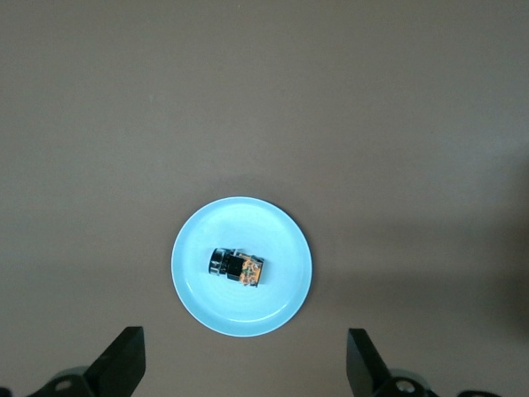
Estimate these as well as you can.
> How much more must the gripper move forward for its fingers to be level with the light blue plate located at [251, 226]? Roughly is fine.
12 in
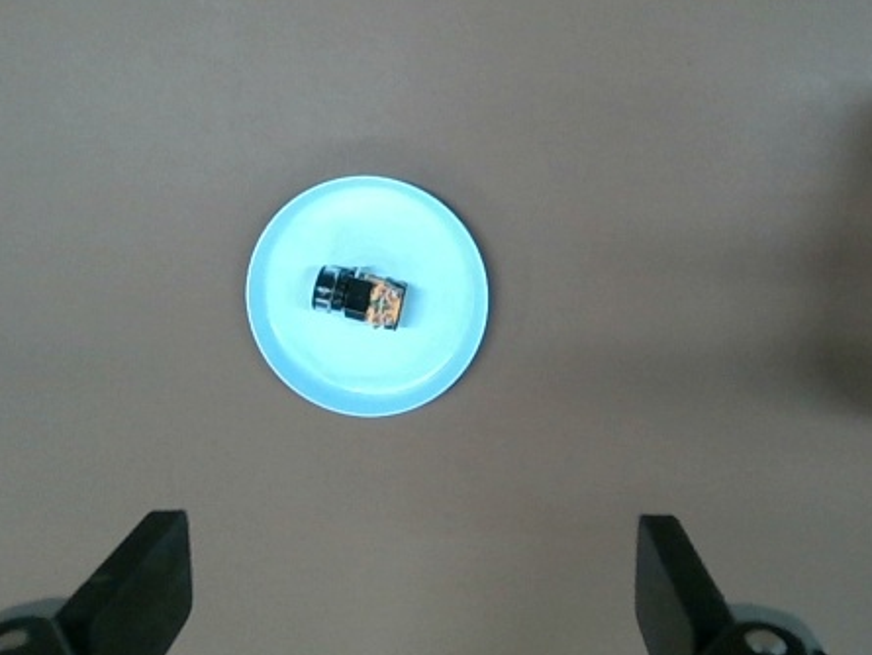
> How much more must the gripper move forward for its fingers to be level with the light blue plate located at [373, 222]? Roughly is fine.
17 in
